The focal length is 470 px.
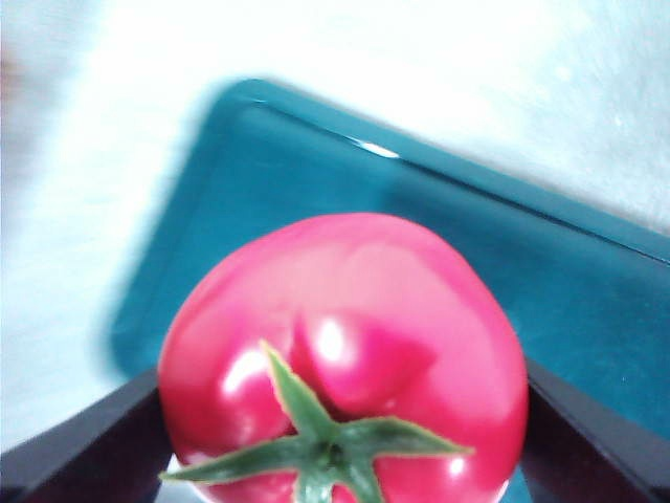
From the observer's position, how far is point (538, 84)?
21.6 centimetres

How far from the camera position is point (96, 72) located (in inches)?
9.79

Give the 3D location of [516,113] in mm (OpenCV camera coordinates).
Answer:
(79, -62, 216)

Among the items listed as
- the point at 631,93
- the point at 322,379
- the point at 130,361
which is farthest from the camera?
the point at 130,361

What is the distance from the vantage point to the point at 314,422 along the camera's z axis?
0.269 ft

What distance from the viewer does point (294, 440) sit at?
3.23 inches

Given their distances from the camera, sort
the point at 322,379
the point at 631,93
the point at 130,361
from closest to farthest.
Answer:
the point at 322,379 → the point at 631,93 → the point at 130,361

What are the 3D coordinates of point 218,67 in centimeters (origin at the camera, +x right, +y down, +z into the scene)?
(-6.3, -9.2, 23.8)

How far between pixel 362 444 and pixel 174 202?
18.4cm

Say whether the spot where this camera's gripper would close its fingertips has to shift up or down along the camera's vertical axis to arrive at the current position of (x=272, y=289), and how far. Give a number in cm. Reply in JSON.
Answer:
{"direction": "up", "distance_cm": 2.3}

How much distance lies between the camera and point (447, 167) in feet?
0.707

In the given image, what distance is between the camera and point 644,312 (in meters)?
0.200

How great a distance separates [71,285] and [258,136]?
4.85 inches

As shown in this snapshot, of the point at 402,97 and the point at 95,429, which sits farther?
the point at 402,97

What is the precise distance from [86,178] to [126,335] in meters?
0.084

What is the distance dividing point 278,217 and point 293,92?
0.200ft

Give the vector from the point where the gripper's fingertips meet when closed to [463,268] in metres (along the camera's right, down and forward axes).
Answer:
(0.037, -0.024, 0.025)

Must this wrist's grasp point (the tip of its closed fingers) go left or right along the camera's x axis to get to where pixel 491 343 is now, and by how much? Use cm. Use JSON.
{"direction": "right", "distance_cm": 2.6}

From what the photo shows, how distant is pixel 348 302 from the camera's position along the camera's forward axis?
80 mm

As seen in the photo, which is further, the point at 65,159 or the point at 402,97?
the point at 65,159

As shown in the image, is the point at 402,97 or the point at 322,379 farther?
the point at 402,97

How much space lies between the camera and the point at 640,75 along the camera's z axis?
209 mm

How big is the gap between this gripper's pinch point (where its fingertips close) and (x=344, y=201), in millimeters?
111

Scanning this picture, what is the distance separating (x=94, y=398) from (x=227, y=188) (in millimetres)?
125

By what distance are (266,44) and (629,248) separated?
0.630ft

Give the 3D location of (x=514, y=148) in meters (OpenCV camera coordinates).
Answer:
(0.077, -0.046, 0.215)

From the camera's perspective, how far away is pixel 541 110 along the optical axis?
0.214 meters
